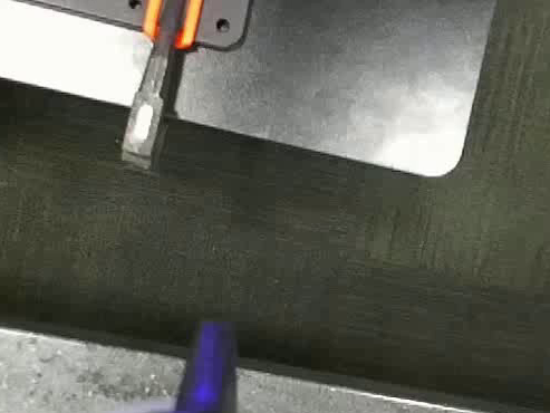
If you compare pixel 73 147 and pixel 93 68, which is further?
pixel 73 147

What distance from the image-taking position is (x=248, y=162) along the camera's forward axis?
1.452 metres

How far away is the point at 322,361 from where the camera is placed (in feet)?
4.841

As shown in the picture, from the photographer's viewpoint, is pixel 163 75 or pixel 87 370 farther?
pixel 87 370

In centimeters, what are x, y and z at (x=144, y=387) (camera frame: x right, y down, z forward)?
(-8.0, 11.2, 50.1)

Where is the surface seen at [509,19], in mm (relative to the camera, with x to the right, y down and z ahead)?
(428, -339, 1507)

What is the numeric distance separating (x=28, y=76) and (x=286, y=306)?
1037 millimetres

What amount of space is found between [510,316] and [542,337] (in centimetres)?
7.9

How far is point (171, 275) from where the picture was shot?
1.435 m

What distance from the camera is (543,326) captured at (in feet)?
5.040

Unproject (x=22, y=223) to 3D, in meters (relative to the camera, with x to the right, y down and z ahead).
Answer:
(-0.426, 0.031, 1.399)

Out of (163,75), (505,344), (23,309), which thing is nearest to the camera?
(163,75)

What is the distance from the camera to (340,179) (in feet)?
4.844

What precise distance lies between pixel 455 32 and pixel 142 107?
202 millimetres

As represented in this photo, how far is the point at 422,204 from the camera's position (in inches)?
58.96

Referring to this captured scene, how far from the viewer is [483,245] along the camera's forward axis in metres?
1.516

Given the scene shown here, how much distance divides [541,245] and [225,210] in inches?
23.61

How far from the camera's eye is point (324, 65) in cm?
50.1

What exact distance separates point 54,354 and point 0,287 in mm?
961

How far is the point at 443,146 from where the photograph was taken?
0.516 meters

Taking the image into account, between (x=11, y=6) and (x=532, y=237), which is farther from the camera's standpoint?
(x=532, y=237)

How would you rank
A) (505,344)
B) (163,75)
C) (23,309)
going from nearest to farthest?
(163,75)
(23,309)
(505,344)

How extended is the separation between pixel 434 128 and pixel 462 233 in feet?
3.381
